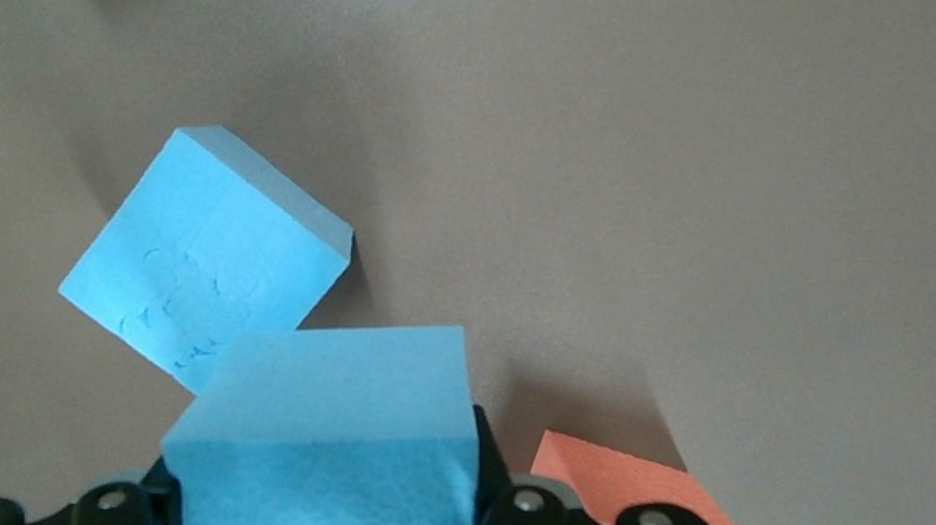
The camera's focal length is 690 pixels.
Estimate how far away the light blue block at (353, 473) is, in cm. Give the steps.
True size ≈ 5.6 cm
Endpoints: (171, 473), (478, 473)
Apparent size = 478 − 171 = 307 px
Depth = focal length × true size / apparent size = 690 × 5.6 / 307 = 12.6 cm
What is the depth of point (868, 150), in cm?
25.0
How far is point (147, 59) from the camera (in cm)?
24.5
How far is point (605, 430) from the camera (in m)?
0.263
